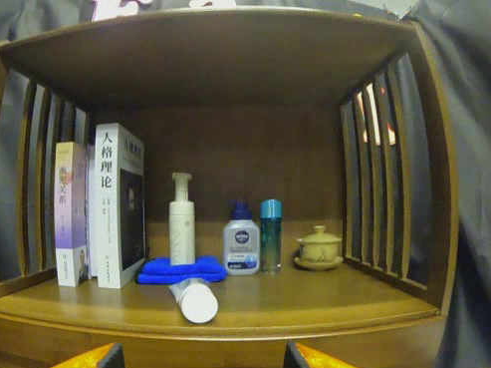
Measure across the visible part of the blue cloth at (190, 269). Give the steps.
Actual size ≈ 12.9 cm
Edges: (139, 272), (224, 268)
Size in the image = √((224 − 139)² + (272 − 268)²) = 85 px
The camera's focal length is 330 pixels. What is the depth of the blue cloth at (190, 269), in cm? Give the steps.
Depth = focal length × actual size ÷ size in the image = 330 × 12.9 ÷ 85 = 50.1 cm
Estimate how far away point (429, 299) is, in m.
0.31
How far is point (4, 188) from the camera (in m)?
0.82
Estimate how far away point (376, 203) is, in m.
0.48
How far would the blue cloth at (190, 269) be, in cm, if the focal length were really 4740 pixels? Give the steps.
Depth = focal length × actual size ÷ size in the image = 4740 × 12.9 ÷ 85 = 719.4 cm
